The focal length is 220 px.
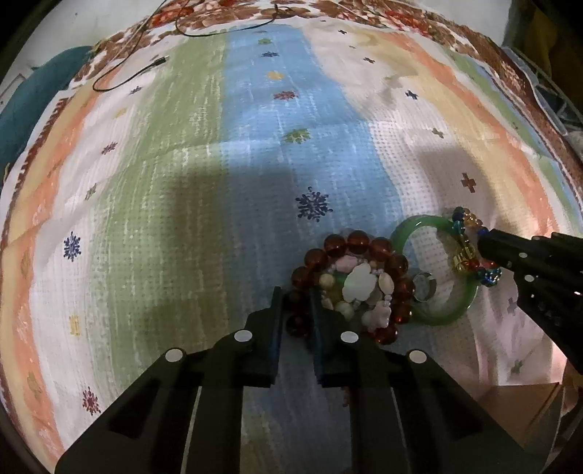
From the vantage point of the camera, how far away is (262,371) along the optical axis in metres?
0.061

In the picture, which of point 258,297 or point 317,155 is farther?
point 317,155

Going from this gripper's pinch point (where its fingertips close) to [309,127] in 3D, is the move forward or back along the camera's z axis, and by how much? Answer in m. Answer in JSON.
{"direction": "forward", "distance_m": 0.028}

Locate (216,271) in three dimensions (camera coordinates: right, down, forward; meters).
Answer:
(-0.044, 0.017, 0.119)

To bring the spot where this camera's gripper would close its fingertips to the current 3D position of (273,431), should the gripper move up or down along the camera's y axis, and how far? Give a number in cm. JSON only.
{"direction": "down", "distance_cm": 6.6}

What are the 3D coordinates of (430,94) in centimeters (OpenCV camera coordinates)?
(16.4, -17.7, 19.2)

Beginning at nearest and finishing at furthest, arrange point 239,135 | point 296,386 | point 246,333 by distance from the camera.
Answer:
point 246,333, point 296,386, point 239,135

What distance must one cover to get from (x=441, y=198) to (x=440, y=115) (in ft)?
0.393

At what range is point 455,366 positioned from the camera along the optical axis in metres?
0.100

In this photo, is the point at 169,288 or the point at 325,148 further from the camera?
the point at 325,148

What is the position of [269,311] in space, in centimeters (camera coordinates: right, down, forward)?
(-1.1, 3.1, 9.3)

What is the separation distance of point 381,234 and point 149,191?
6.21 inches

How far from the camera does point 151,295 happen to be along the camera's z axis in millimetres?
108

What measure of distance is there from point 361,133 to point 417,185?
2.33 inches

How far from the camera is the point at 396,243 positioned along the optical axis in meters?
0.128

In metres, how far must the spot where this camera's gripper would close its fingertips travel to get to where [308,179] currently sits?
0.076

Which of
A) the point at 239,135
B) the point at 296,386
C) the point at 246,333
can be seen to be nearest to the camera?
the point at 246,333

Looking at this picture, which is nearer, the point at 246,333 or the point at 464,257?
the point at 246,333

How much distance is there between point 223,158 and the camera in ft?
0.479

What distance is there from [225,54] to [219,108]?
148 mm

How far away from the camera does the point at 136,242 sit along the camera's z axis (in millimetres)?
118

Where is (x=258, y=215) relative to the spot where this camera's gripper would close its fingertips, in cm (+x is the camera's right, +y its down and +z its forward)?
(-2.2, -5.0, 0.2)

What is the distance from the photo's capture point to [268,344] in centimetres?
7.3

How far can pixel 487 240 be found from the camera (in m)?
0.123

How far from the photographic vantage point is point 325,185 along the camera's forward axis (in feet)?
0.462

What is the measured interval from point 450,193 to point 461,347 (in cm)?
11.4

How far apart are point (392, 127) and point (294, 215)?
0.396 feet
